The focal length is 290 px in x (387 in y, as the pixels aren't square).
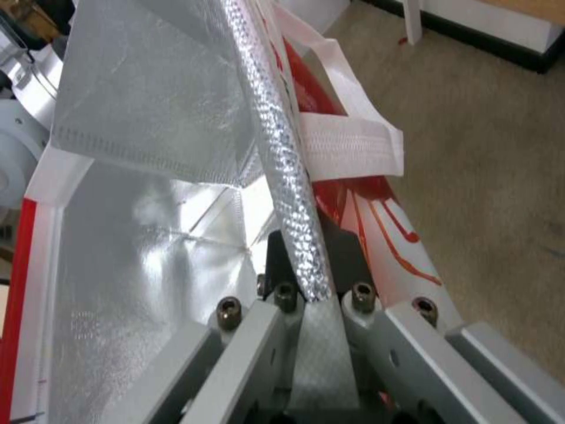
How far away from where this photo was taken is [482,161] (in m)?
0.829

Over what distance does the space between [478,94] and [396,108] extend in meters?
0.250

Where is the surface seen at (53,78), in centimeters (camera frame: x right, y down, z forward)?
(-25.1, -11.1, 30.6)

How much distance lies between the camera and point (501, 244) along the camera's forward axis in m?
0.726

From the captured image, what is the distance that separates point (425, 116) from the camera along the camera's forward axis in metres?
0.974

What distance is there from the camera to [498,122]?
852 mm

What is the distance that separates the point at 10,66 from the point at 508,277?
3.115 feet

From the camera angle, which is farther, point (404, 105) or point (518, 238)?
point (404, 105)

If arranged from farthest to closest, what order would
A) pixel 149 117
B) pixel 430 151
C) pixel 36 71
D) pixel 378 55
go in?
pixel 378 55 → pixel 430 151 → pixel 36 71 → pixel 149 117

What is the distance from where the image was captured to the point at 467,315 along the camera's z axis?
0.690m

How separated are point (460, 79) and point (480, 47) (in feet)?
0.374

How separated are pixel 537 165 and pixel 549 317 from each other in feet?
1.039

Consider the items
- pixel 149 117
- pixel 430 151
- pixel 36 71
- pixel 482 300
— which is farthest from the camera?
pixel 430 151

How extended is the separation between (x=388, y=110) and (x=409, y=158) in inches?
7.49

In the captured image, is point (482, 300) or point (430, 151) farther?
point (430, 151)

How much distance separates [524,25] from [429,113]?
0.297 meters

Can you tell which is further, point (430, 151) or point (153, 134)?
point (430, 151)

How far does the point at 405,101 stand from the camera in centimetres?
103.7

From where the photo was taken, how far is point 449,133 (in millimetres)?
909

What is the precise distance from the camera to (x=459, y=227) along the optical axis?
0.785 meters

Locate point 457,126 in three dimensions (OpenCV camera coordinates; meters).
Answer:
(0.558, -0.209, 0.905)

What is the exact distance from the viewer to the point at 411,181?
0.905 meters

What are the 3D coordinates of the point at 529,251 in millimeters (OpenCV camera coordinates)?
(605, 69, 692)
